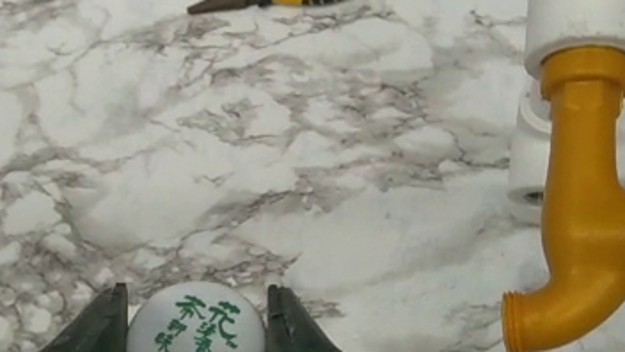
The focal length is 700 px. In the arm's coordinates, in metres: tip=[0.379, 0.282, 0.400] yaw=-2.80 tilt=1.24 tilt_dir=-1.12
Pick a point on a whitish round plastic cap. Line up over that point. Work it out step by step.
Whitish round plastic cap: at (196, 336)
Going straight down, the gripper lands at: (200, 307)
Gap right in the picture: about 0.003 m
Gap up in the picture: about -0.009 m
Picture right, in the arm's axes = (cos(yaw), sin(yaw)) = (cos(-2.80), sin(-2.80)) = (-0.942, -0.335)
Picture up, in the arm's axes = (-sin(yaw), cos(yaw)) = (0.335, -0.942)
Move = gap right * picture right + gap up * picture up = 0.003 * (-0.942, -0.335) + (-0.009) * (0.335, -0.942) = (-0.006, 0.007) m
Target = tip + move = (0.379, 0.282) + (-0.006, 0.007) = (0.373, 0.289) m
Length of the move = sqrt((-0.006)^2 + 0.007^2) = 0.009 m
Lined up already (within 0.02 m)? 0.009 < 0.02, so yes
